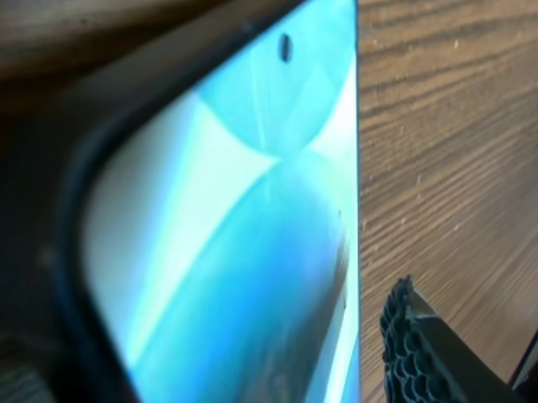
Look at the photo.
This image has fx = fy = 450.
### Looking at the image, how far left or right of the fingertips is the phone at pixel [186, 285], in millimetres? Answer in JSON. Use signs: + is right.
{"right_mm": -12}

